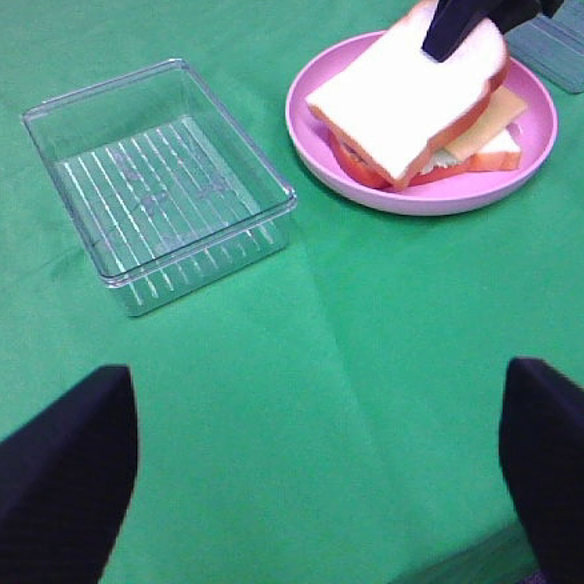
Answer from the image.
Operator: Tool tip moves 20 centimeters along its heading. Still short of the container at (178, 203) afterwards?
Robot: yes
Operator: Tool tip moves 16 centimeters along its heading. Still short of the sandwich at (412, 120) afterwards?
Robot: yes
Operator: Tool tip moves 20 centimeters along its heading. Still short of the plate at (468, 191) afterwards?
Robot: yes
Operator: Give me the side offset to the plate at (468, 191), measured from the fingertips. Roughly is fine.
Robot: right: 12 centimeters
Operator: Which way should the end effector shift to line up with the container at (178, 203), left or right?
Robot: left
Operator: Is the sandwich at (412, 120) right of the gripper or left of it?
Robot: right
